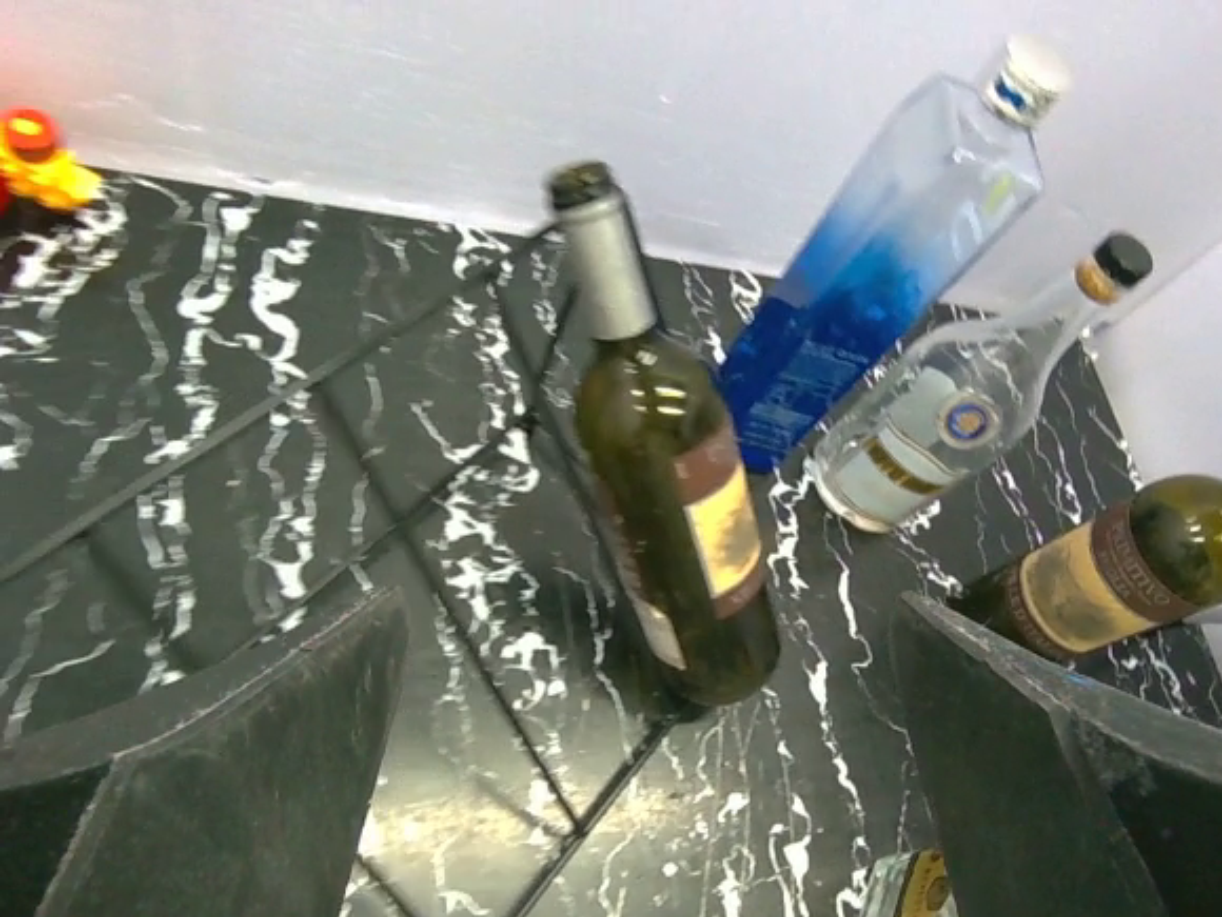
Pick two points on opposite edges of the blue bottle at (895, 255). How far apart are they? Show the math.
Real size: about 7.8 cm
Endpoints: (834, 196), (938, 297)
Size in pixels = sqrt((938 - 834)^2 + (297 - 196)^2) = 145 px
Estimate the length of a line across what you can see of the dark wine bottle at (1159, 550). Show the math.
Real size: about 7.2 cm
Endpoints: (1138, 492), (1185, 617)
Size in pixels = sqrt((1185 - 1138)^2 + (617 - 492)^2) = 134 px
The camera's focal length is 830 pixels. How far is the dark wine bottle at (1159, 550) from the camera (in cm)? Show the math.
Distance from the camera = focal length * real size / size in pixels = 830 * 7.2 / 134 = 44.6 cm
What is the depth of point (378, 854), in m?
0.408
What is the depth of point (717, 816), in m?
0.476
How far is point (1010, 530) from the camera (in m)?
0.662
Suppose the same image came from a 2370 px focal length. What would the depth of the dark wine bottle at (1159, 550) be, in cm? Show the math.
Distance from the camera = focal length * real size / size in pixels = 2370 * 7.2 / 134 = 127.3 cm
